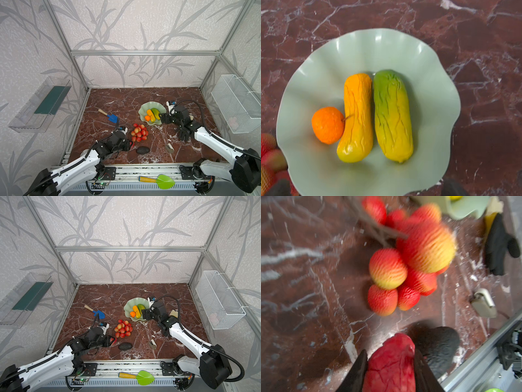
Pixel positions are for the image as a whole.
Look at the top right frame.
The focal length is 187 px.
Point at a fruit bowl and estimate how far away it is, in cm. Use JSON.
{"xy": [312, 73], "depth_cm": 28.8}
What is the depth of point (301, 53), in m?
0.38
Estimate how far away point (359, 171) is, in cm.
24.1
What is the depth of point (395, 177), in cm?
20.6
